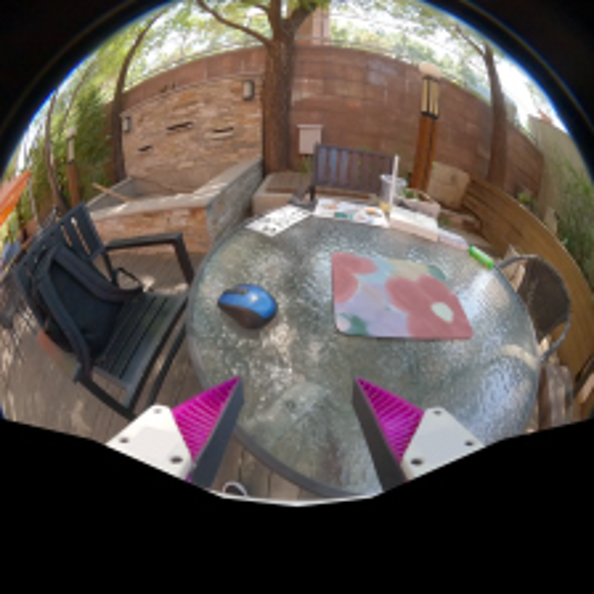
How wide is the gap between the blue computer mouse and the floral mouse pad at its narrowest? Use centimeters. 9 cm
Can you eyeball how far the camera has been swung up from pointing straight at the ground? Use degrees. 46 deg
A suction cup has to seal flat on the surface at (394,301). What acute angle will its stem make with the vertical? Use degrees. 0 deg
